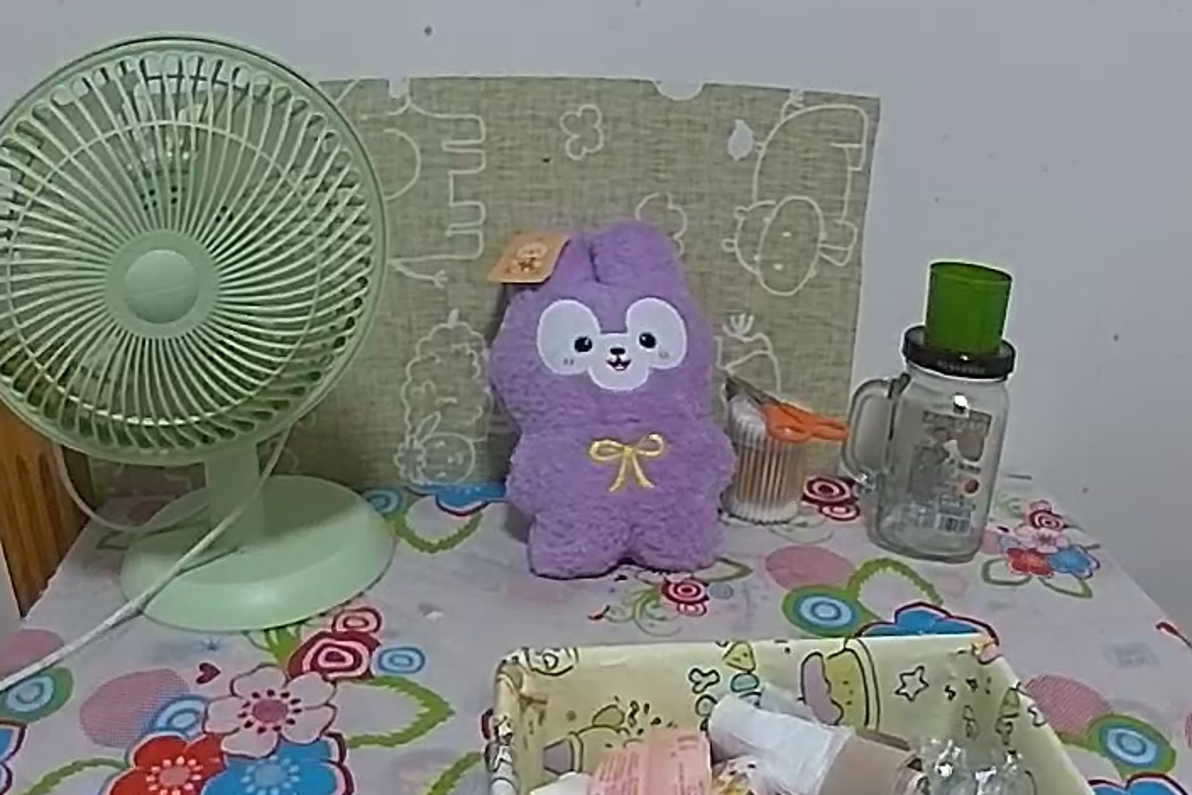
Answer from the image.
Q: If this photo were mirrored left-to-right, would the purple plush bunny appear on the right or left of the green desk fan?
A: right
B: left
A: B: left
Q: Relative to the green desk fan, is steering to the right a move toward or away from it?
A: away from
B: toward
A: A: away from
